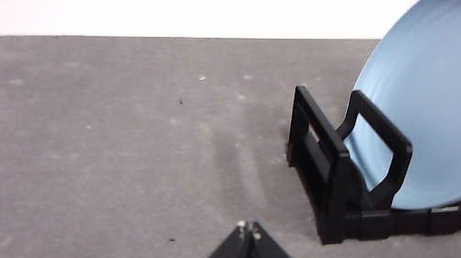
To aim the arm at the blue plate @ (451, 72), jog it 16.6 centimetres to the right and 1.2 centimetres up.
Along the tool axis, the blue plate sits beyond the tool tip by 23.1 centimetres.
